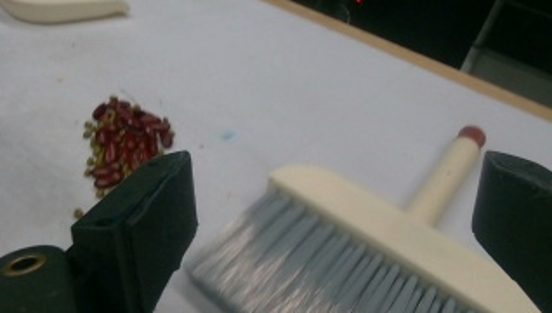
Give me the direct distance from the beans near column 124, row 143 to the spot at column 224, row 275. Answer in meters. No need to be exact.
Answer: 0.12
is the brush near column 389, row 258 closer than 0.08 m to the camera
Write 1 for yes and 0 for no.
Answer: 0
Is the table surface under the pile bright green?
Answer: No, it is white.
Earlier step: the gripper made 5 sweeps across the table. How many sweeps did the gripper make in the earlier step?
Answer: The gripper made 5 sweeps.
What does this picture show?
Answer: A cream brush with grey bristles lies on a white table near a small pile of red and green beans, with dark gripper fingers at the edges.
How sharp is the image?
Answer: Somewhat soft and grainy
